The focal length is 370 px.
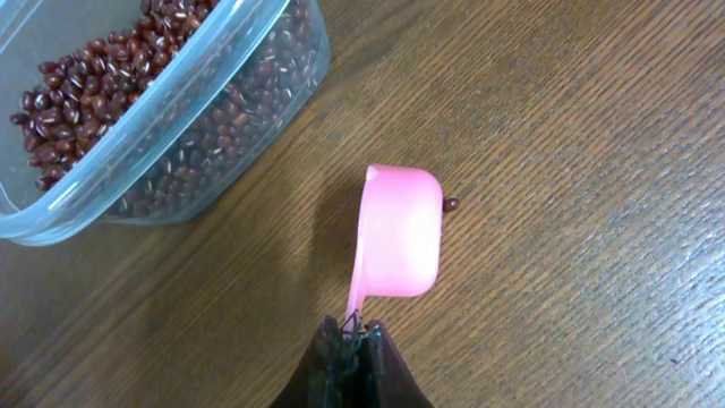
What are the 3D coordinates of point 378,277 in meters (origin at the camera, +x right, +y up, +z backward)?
(0.006, -0.023, -0.115)

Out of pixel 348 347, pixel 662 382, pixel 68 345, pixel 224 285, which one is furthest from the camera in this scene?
pixel 68 345

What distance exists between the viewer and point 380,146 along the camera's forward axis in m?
0.162

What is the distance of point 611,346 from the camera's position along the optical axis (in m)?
0.120

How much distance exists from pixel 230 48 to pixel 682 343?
0.546 ft

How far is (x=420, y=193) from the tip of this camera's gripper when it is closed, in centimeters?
5.0

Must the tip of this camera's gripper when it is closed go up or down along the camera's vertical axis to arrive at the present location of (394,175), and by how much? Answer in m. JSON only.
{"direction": "up", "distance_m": 0.045}

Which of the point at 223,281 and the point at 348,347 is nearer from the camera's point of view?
the point at 348,347

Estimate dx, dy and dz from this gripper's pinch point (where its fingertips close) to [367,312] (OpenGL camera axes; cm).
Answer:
(0.3, -0.9, -5.3)

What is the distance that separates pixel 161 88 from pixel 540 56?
139 mm

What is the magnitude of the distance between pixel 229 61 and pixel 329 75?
73mm

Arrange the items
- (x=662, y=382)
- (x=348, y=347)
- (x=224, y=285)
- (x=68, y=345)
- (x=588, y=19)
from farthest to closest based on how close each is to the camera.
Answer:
(x=68, y=345), (x=224, y=285), (x=588, y=19), (x=662, y=382), (x=348, y=347)

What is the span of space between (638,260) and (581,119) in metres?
0.054

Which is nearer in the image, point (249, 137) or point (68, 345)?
point (249, 137)

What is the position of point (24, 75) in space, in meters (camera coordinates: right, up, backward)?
(-0.151, 0.058, -0.164)

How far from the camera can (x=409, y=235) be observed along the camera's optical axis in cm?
11.6

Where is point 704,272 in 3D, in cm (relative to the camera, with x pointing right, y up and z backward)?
(11.0, -2.2, -11.6)

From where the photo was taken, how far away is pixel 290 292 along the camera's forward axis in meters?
0.161

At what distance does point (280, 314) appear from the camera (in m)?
0.160

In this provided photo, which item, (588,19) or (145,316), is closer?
(588,19)

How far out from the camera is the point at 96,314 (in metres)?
0.195

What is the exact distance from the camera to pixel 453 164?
0.149m

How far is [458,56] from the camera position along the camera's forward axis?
0.521ft

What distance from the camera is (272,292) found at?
0.163 m

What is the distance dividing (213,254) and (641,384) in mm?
175

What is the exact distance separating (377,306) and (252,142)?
0.089m

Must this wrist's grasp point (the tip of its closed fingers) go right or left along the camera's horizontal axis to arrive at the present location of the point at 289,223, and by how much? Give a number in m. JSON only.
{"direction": "left", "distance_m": 0.032}
